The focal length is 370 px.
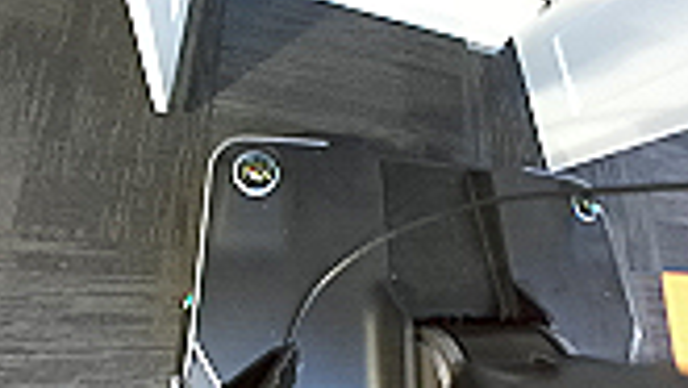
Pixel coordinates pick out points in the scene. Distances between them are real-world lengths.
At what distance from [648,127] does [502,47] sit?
0.487 meters

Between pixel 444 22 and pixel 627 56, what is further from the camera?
pixel 444 22

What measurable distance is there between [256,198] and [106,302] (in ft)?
1.192

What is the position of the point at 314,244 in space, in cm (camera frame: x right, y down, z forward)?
(-3.5, 6.0, 44.9)

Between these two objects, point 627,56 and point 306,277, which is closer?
point 306,277

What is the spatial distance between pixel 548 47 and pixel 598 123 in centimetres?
22.9

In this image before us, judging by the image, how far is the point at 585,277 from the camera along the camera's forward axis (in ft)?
1.917

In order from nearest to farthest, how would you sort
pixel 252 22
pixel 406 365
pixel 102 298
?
pixel 406 365 → pixel 102 298 → pixel 252 22

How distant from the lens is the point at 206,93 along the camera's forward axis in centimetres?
73.1

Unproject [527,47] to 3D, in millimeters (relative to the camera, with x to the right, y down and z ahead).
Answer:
(456, -363, 940)

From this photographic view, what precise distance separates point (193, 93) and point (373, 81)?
0.399 meters

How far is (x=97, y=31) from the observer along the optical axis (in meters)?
0.680

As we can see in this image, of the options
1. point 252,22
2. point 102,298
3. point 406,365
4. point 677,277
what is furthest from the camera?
point 677,277

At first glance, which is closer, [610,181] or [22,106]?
[22,106]

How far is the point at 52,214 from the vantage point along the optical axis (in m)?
0.594

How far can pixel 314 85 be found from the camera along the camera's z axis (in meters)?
0.826

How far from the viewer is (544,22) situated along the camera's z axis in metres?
0.894

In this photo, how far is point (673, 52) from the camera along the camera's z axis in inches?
25.79

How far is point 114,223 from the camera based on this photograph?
0.625m

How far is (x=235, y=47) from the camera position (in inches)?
30.60

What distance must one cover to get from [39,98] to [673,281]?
5.069ft

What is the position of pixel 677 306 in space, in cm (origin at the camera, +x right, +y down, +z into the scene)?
(92.0, 31.1, 102.7)

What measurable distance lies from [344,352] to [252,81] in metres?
0.577
